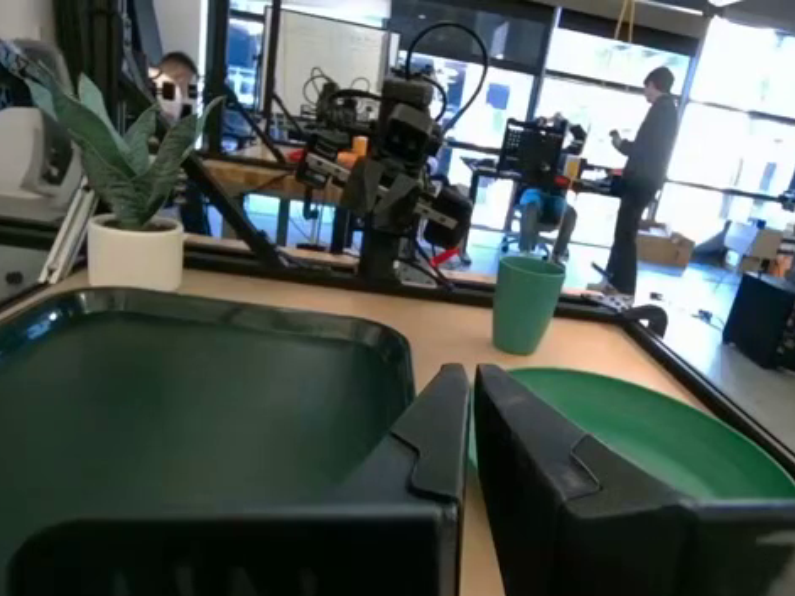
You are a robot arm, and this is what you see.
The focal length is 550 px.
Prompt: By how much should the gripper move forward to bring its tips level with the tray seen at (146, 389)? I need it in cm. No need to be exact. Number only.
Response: 30

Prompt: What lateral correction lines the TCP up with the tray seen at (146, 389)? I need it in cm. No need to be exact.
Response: left by 24

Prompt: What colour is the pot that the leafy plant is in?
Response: The plant's pot is white.

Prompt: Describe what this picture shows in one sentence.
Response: A black gripper reaches over a light wooden table holding a dark tray, a green plate, a green cup and a potted plant, with robotic equipment and people in a bright workspace behind it.

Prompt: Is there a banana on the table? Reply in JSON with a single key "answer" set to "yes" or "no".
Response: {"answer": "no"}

